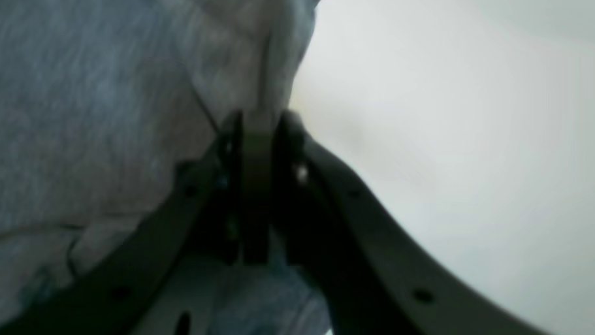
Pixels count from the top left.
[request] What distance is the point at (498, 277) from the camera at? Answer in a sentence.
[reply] It's roughly 0.237 metres from the lens.
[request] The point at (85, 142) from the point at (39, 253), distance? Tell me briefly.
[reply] approx 0.059 metres
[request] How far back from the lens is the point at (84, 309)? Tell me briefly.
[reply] 0.051 metres or so.
